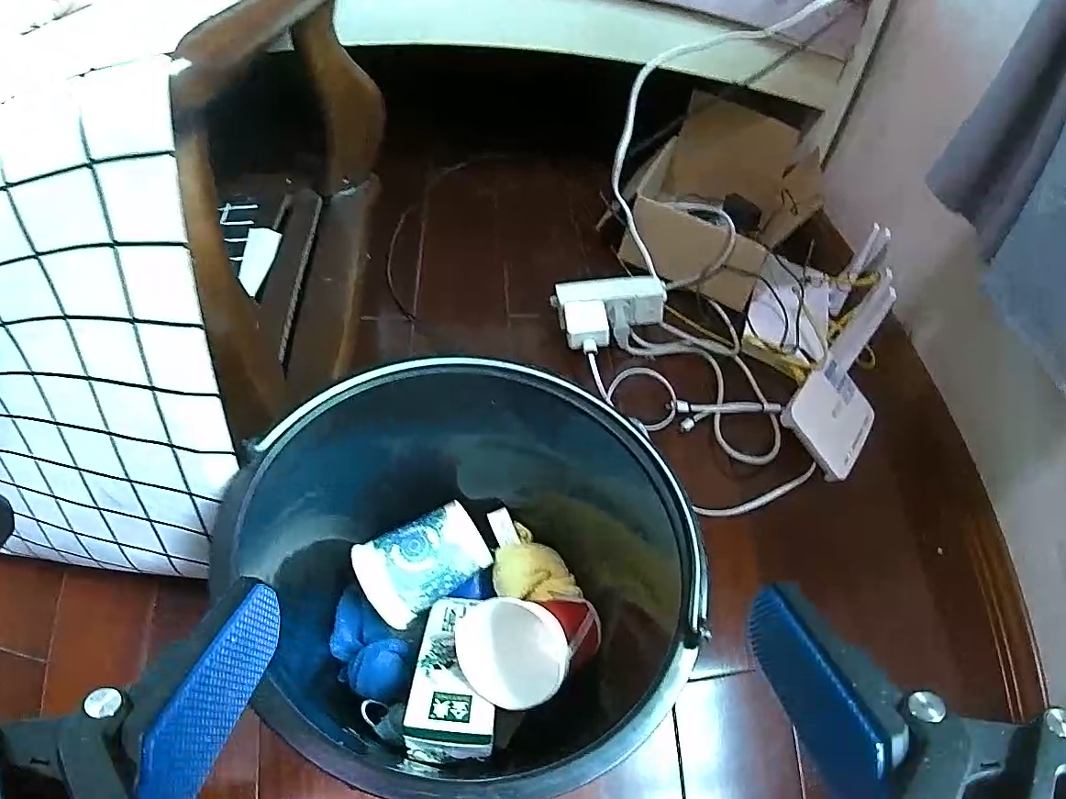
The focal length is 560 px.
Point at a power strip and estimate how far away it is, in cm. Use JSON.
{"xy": [613, 306], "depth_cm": 65.3}
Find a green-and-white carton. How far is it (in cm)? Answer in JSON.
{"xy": [448, 705], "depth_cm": 30.6}
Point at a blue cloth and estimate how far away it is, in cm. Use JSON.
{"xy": [361, 635], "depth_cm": 39.0}
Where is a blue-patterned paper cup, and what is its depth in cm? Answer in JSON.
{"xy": [425, 563], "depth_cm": 37.0}
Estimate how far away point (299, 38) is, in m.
0.499
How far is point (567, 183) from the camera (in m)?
0.896
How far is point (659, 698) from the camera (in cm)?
22.0
